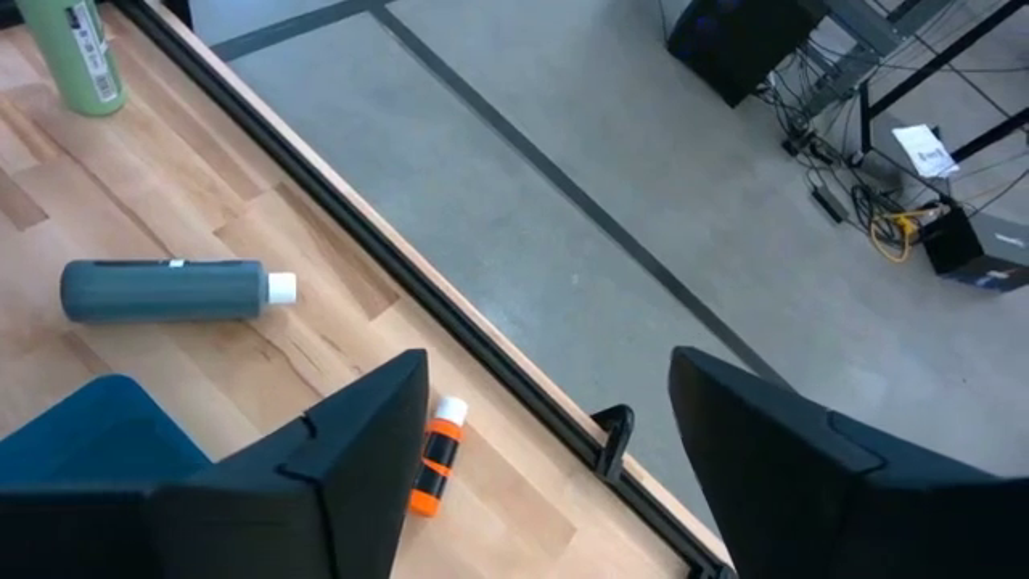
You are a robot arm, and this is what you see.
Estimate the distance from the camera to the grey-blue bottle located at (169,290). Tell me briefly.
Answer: Approximately 40.9cm.
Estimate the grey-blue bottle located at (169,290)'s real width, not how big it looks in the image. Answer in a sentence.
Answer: That'd be about 4.9cm.
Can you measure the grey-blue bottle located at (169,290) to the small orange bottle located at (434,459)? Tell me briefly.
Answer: Looks like 25.1cm.
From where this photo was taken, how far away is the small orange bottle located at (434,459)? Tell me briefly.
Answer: Roughly 44.1cm from the viewpoint.
